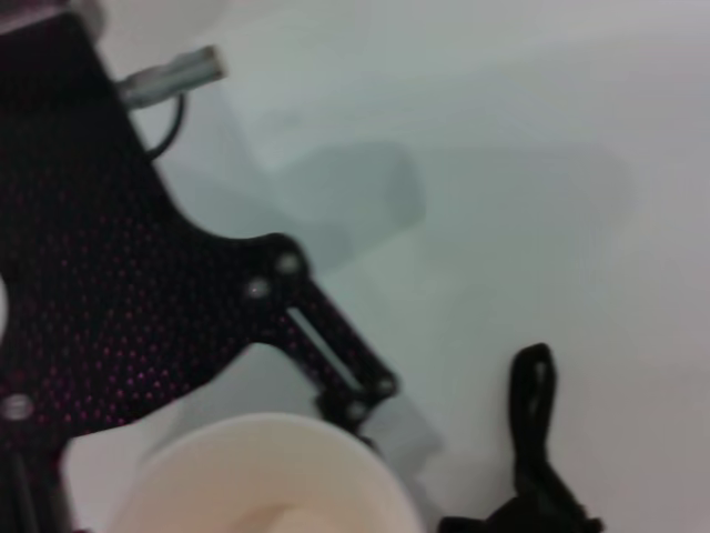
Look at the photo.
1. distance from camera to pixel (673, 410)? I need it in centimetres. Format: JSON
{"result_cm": 18.5}
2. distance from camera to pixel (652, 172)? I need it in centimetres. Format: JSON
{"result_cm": 20.7}
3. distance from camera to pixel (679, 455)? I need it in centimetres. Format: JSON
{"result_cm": 18.2}
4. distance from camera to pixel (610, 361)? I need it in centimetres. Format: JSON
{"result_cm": 19.1}
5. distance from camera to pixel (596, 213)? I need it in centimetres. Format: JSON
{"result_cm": 20.4}
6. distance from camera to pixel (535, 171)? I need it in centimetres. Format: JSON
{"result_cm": 21.0}
